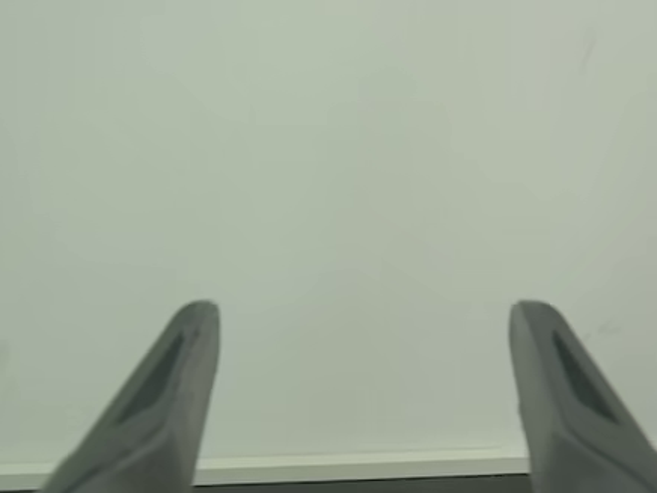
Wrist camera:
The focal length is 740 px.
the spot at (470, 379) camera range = 0.723 m
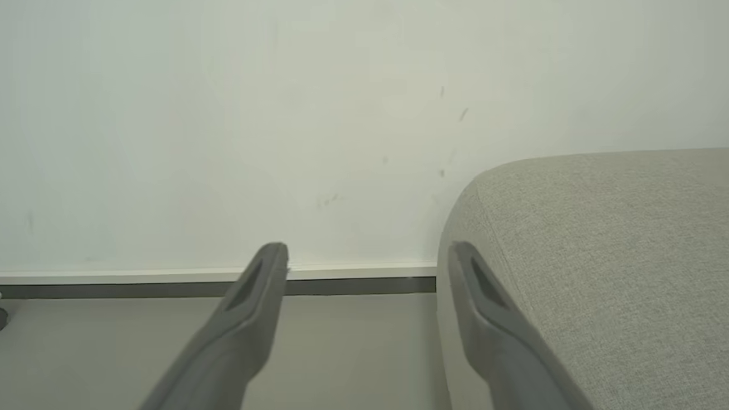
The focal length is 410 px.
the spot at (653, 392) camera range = 0.205 m
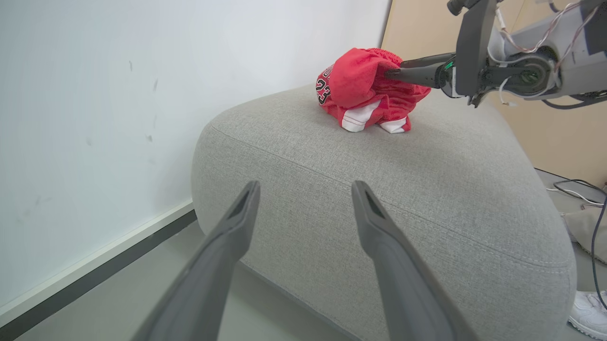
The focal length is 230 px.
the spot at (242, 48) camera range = 0.525 m
